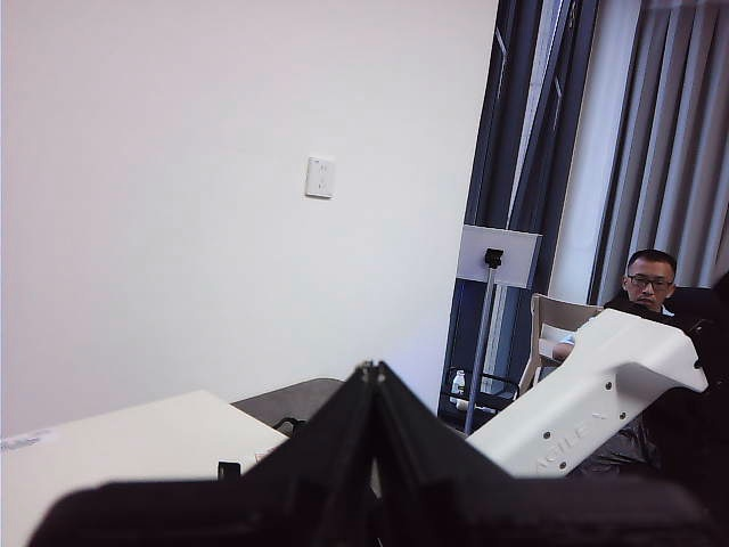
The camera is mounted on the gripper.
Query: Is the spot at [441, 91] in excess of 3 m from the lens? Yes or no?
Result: no
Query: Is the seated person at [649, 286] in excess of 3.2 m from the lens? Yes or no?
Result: no
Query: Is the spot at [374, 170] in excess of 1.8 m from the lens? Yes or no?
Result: no
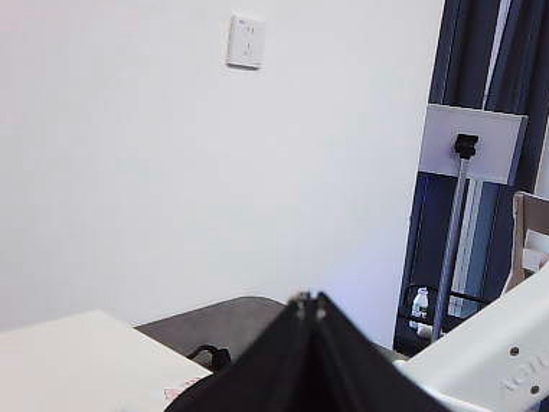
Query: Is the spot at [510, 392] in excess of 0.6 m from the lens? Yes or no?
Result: no
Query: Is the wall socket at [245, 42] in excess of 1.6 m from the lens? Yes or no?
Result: no
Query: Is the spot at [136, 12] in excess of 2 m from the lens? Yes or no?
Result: no
